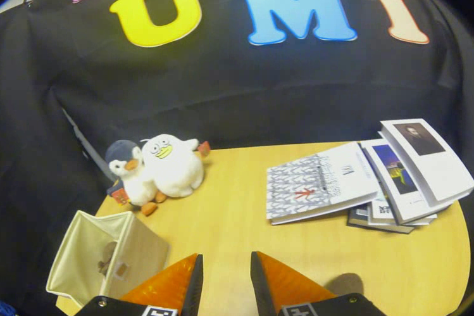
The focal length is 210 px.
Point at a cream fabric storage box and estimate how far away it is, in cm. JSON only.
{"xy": [76, 282], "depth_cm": 32.2}
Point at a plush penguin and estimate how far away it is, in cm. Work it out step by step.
Position in the image: (172, 161)
Edges: (147, 170), (200, 160)
Apparent size = √((200 − 147)² + (170 − 160)²) = 54 px
Real size ≈ 14.9 cm
Depth = focal length × real size / apparent size = 210 × 14.9 / 54 = 57.9 cm
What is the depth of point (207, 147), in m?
0.62
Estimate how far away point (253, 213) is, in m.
0.49
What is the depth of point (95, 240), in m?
0.43
